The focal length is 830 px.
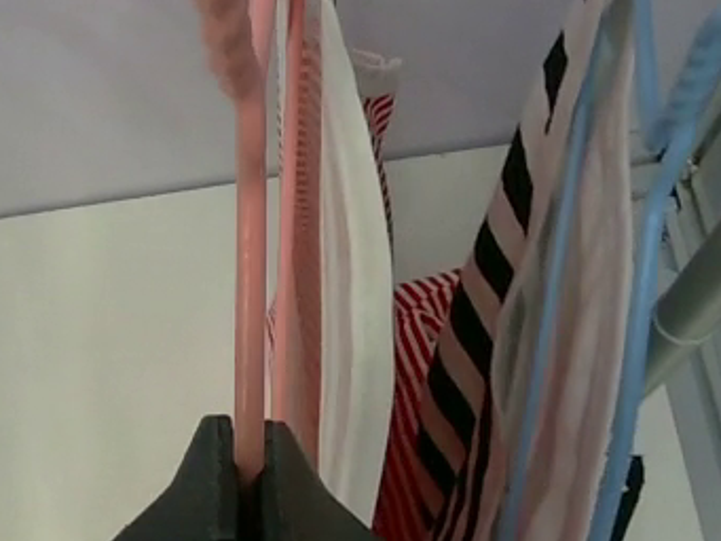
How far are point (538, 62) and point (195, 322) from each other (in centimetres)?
30.2

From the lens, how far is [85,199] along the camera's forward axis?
25.89 inches

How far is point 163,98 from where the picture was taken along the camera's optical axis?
555 mm

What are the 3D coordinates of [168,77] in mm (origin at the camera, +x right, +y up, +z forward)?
(-126, 126, 537)

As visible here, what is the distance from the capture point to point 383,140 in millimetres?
642

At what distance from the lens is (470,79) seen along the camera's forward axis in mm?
588

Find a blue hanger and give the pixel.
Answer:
(652, 241)

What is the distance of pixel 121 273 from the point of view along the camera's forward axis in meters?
0.64

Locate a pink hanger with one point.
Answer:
(246, 212)

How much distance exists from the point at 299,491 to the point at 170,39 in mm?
449

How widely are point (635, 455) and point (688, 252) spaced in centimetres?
17.7

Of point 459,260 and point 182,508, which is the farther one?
point 459,260

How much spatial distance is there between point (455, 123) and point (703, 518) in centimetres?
32.0

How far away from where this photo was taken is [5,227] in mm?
657

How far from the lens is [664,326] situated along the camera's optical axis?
1.072 ft

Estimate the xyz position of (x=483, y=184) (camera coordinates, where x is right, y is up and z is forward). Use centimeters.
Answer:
(9.1, 6.4, 65.2)

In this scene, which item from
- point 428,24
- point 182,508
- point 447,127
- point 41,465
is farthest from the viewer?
point 447,127

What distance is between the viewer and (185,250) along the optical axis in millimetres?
641

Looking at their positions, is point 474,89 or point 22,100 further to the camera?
point 474,89
